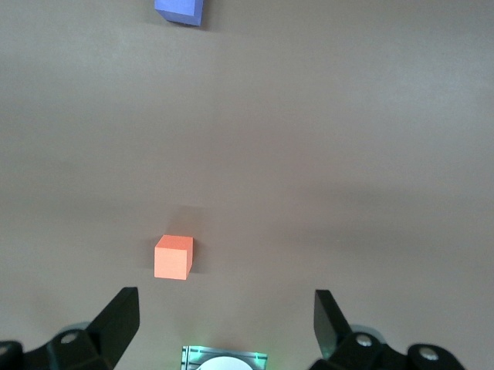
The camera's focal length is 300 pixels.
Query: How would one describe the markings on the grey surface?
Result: The grey surface is mostly plain, with faint, blurry darker smudges and shadows.
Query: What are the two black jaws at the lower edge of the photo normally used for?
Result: Gripping and holding objects
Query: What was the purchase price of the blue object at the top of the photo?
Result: The purchase price cannot be determined from the photo.
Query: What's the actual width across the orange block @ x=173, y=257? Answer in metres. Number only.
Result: 0.074
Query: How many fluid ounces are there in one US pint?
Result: 16 fluid ounces
